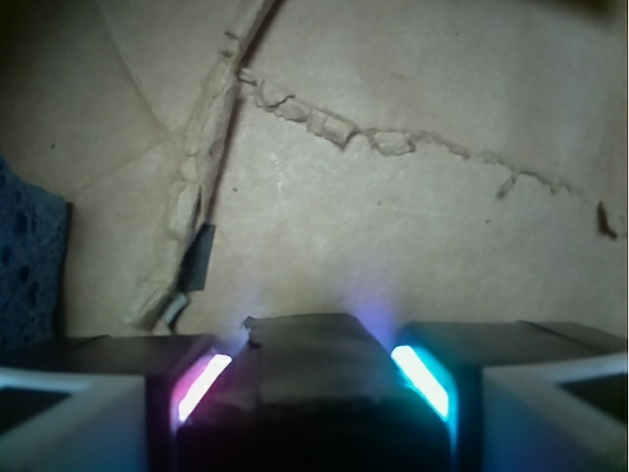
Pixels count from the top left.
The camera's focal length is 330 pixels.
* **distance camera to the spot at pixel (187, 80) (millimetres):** 70
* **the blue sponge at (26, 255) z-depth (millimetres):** 60
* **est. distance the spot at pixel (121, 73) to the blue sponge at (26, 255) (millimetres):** 45
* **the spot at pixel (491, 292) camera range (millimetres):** 63
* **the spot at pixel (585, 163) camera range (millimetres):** 64
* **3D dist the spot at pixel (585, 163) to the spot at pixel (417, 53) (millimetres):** 43
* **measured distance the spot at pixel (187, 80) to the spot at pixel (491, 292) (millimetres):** 78
